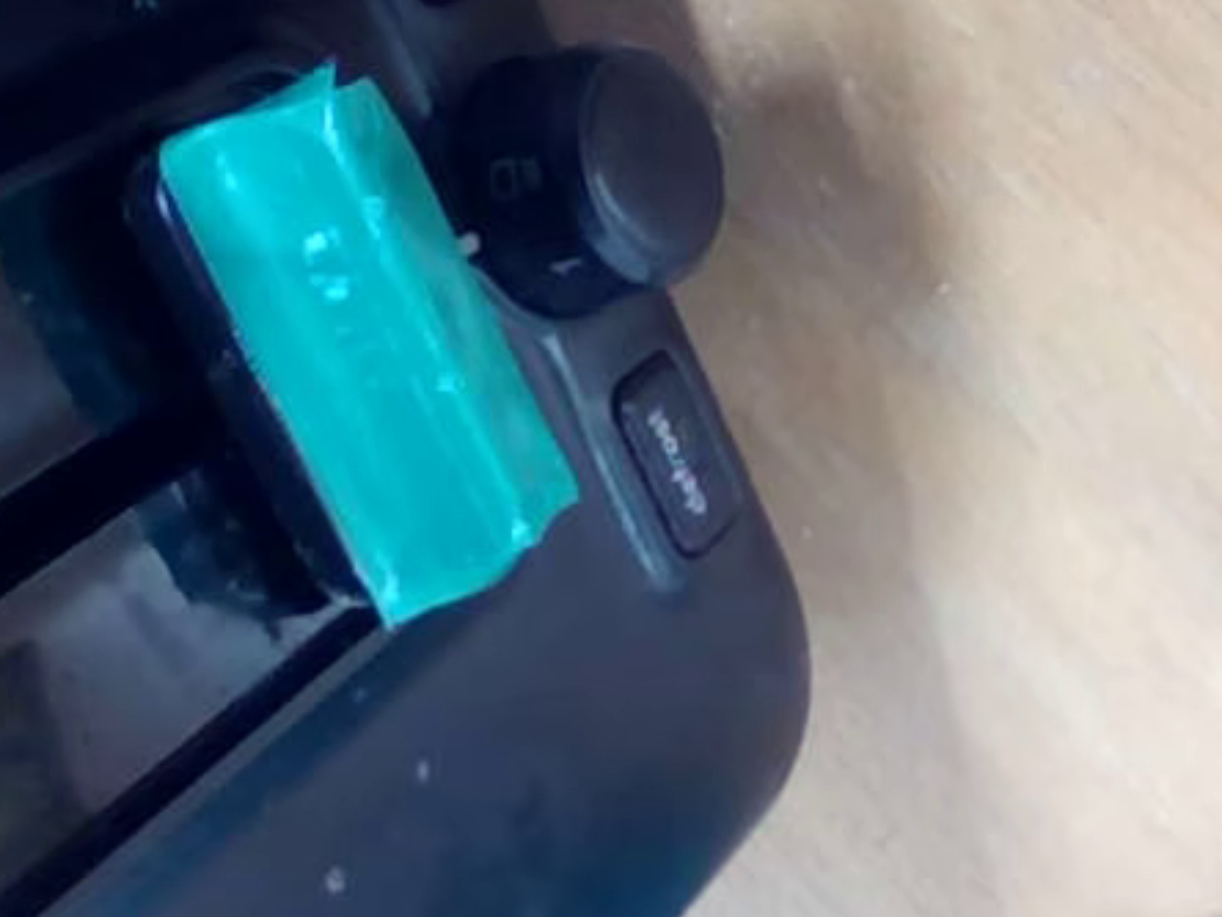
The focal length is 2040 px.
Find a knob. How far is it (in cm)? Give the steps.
Location: (590, 177)
Opposite edges: (553, 57), (623, 289)
Size in the image = √((623 − 553)² + (289 − 57)²) = 242 px
True size ≈ 3.3 cm
Depth = focal length × true size / size in the image = 2040 × 3.3 / 242 = 27.8 cm
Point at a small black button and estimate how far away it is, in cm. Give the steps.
Location: (661, 411)
Opposite edges: (638, 369), (717, 538)
Size in the image = √((717 − 638)² + (538 − 369)²) = 187 px
True size ≈ 3.0 cm
Depth = focal length × true size / size in the image = 2040 × 3.0 / 187 = 32.7 cm
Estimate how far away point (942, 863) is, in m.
0.393
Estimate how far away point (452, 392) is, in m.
0.234
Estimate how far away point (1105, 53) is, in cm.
29.6
